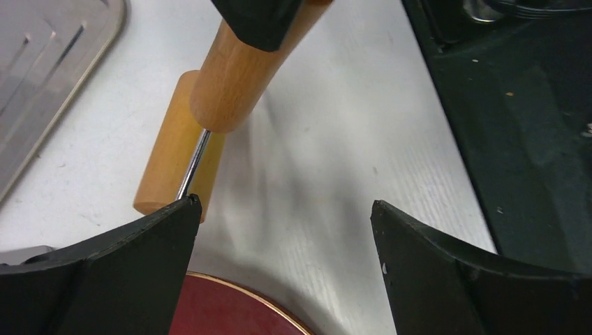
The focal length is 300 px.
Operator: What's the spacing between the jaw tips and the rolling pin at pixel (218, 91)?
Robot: The fingertips are 63 mm from the rolling pin at pixel (218, 91).
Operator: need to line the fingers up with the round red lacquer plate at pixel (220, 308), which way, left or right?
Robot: left
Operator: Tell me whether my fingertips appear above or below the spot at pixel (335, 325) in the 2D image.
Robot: The fingertips appear above the spot at pixel (335, 325) in the 2D image.
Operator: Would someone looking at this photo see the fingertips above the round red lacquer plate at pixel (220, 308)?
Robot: Yes.
